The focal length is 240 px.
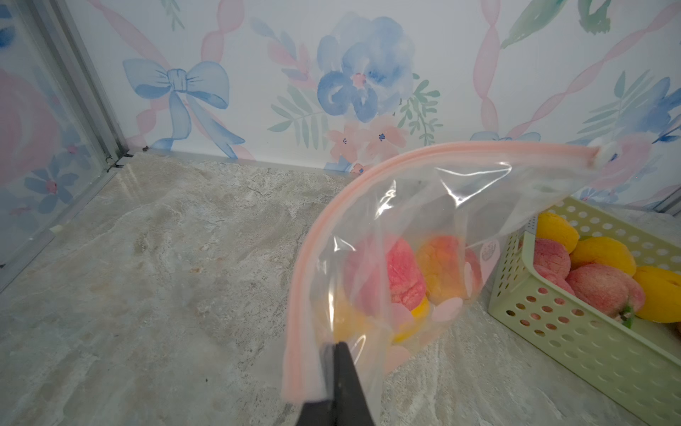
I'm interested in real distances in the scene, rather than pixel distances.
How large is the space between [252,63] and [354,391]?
391 mm

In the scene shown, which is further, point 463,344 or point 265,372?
point 463,344

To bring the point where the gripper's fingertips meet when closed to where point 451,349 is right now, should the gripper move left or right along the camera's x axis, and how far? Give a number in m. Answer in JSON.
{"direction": "right", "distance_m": 0.120}

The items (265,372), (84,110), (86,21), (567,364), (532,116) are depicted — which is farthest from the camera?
(532,116)

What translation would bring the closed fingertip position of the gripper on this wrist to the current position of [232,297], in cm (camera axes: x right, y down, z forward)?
(-10.6, 2.7, 14.9)

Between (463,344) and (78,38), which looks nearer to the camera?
(463,344)

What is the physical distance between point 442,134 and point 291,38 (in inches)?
11.50

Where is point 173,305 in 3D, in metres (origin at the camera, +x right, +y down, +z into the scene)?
(-0.156, 0.080, 0.230)

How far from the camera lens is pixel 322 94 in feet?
1.231

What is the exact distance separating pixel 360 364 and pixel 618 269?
36.9cm

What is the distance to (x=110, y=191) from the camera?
1.028 feet

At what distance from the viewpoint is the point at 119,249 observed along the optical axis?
0.260 m

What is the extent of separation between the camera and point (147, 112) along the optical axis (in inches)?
14.55

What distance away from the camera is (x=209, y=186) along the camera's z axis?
1.144ft

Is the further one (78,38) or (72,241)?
(78,38)

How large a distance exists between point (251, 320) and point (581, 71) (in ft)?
1.940

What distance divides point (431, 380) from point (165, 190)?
386 mm

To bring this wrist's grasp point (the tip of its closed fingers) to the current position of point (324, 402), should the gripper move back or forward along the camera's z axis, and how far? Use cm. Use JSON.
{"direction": "back", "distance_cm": 3.0}

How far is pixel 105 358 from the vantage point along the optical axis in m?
0.194

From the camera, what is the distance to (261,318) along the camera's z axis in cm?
23.5

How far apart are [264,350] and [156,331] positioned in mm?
97

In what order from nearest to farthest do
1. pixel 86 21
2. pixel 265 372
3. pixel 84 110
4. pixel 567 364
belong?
1. pixel 265 372
2. pixel 567 364
3. pixel 86 21
4. pixel 84 110

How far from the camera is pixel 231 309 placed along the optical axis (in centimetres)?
23.6

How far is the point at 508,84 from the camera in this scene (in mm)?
389

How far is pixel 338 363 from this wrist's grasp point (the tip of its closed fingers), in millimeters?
16

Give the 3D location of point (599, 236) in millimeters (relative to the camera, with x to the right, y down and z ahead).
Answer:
(379, 26, 341)

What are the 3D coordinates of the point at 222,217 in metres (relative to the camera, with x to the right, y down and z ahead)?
(-0.149, 0.001, 0.314)
